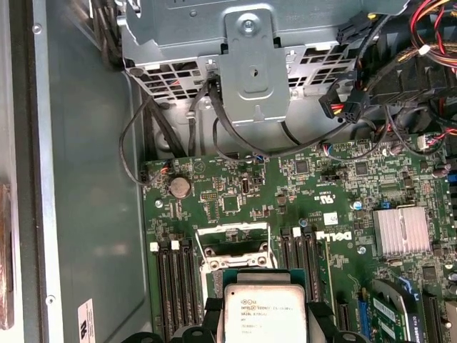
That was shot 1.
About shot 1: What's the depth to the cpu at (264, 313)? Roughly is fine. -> 15 centimetres.
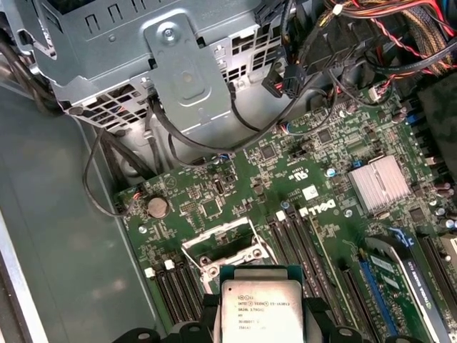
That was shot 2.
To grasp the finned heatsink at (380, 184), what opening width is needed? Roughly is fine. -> 5 centimetres.
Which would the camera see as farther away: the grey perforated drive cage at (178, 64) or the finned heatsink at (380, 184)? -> The finned heatsink.
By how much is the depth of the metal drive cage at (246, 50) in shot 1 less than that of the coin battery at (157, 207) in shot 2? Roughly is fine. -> 7 centimetres.
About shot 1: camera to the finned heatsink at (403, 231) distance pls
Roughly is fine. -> 26 centimetres.
